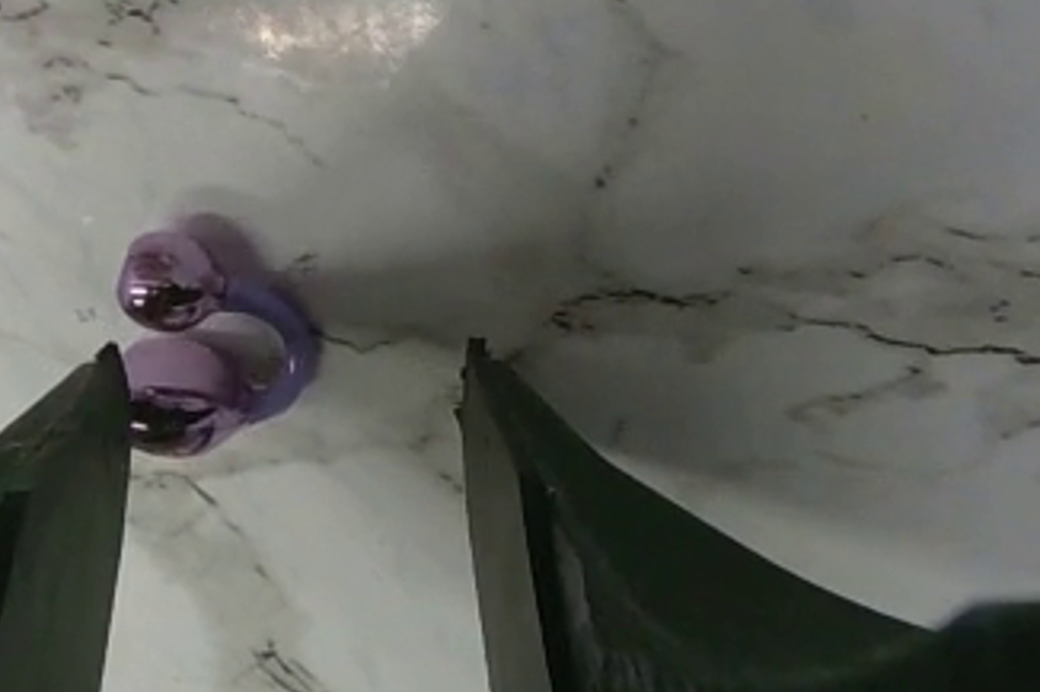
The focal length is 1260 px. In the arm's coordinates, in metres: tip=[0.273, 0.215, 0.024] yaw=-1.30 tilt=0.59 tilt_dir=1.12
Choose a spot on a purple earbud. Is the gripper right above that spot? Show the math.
Purple earbud: at (193, 387)
Going straight down, the gripper lands at: (341, 341)
Offset right in the image ≈ -0.013 m
Offset up in the image ≈ -0.002 m
Image right, in the arm's axes = (cos(yaw), sin(yaw)) = (cos(-1.30), sin(-1.30)) = (0.267, -0.964)
Image up, in the arm's axes = (-sin(yaw), cos(yaw)) = (0.964, 0.267)
Move = offset right × image right + offset up × image up = -0.013 × (0.267, -0.964) + (-0.002) × (0.964, 0.267) = (-0.005, 0.012) m
New position = tip + move = (0.273, 0.215) + (-0.005, 0.012) = (0.268, 0.227) m
Length of the move = √((-0.005)² + 0.012²) = 0.013 m
Lined up (within 0.02 m)? 0.013 < 0.02, so yes
